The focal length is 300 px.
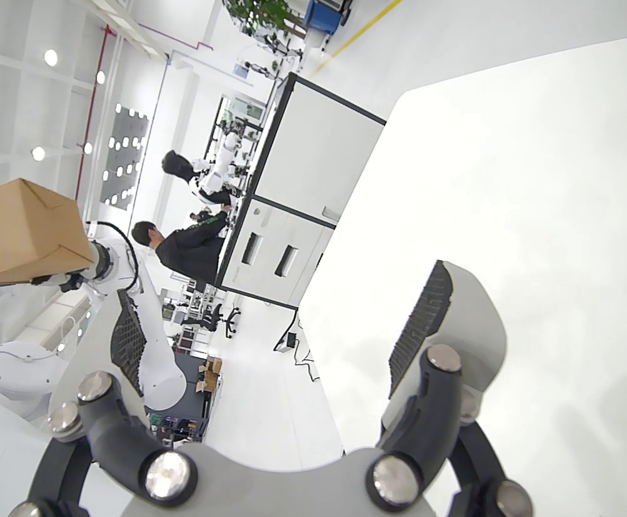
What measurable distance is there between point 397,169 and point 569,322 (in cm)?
41.6

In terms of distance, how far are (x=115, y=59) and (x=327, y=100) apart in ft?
18.977

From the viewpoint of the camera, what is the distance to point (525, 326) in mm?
292

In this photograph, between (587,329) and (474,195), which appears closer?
(587,329)

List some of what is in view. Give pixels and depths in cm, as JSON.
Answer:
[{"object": "carton", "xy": [16, 229], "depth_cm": 23.6}]

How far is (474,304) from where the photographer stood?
0.276 ft

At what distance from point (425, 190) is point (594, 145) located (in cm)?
23.5

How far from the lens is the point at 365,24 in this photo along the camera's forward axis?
135.39 inches

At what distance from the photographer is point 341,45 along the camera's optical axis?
4132 mm

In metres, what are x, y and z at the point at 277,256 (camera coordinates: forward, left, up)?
(1.104, 0.146, 0.009)

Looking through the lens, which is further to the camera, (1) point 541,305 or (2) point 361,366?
(2) point 361,366

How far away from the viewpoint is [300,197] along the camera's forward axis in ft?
3.369

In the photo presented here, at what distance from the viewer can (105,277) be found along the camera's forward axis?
455 mm

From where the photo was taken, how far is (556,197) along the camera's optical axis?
30.5 cm

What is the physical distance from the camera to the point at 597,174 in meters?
0.275

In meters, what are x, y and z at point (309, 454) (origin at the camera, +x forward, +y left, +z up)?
(1.738, 0.036, -1.178)

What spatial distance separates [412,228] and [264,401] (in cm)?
258.7

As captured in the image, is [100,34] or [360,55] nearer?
[360,55]
